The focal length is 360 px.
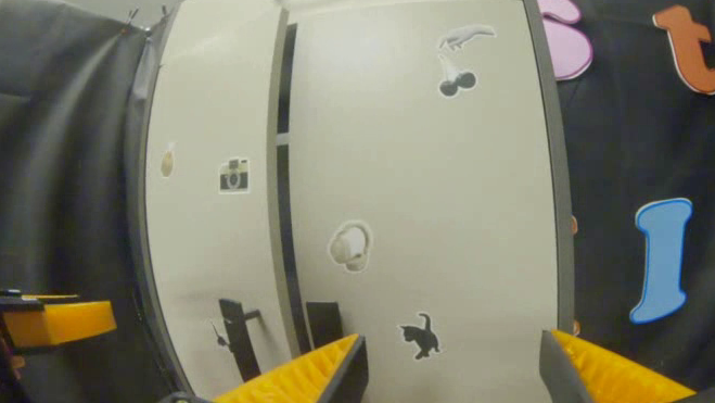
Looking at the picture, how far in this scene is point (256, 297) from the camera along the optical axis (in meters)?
0.317

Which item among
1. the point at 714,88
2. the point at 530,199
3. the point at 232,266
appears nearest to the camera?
the point at 530,199

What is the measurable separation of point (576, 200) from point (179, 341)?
691 millimetres

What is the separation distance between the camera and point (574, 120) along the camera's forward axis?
1.770 ft

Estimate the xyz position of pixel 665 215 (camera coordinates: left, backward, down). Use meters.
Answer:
(-0.583, -0.480, 0.036)

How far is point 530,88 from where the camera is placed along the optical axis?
28.0 cm

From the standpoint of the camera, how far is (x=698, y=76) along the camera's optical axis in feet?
1.405

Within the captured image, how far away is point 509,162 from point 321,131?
0.179 meters

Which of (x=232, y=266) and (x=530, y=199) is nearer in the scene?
(x=530, y=199)

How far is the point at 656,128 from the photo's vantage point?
0.476 metres

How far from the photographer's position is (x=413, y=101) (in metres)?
0.307

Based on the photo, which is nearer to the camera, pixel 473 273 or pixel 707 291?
pixel 473 273

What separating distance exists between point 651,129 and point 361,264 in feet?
2.014

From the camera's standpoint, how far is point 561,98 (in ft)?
1.792

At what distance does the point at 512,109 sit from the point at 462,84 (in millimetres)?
54

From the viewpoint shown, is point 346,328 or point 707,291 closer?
point 346,328

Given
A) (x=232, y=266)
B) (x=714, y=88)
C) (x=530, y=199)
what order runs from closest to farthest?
(x=530, y=199) < (x=232, y=266) < (x=714, y=88)

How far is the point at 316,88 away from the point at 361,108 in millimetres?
55

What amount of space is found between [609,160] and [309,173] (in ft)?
1.776

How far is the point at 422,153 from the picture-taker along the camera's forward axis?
30.6 cm

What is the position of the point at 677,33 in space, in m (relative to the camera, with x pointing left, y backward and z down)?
(-0.672, -0.440, -0.439)

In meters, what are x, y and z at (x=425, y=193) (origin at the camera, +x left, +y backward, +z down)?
(-0.060, -0.306, -0.008)

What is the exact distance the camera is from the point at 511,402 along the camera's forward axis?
288 mm
